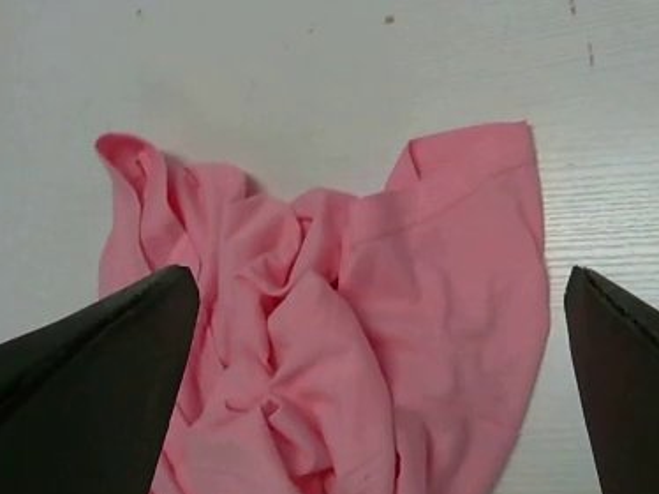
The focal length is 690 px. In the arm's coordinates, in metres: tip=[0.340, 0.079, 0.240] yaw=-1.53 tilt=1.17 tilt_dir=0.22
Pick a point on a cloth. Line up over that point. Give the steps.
Cloth: pixel (370, 341)
Going straight down, the gripper lands at: (566, 339)
Gap right in the image ~ -0.094 m
Gap up in the image ~ -0.002 m
Image right, in the arm's axes = (cos(yaw), sin(yaw)) = (cos(-1.53), sin(-1.53)) = (0.041, -0.999)
Image up, in the arm's axes = (-sin(yaw), cos(yaw)) = (0.999, 0.041)
Move = gap right * image right + gap up * image up = -0.094 * (0.041, -0.999) + (-0.002) * (0.999, 0.041) = (-0.006, 0.094) m
Target = tip + move = (0.340, 0.079) + (-0.006, 0.094) = (0.334, 0.173) m
Distance to move = sqrt((-0.006)**2 + 0.094**2) = 0.094 m
Lined up before the move (within 0.02 m)? 0.094 >= 0.02, so no
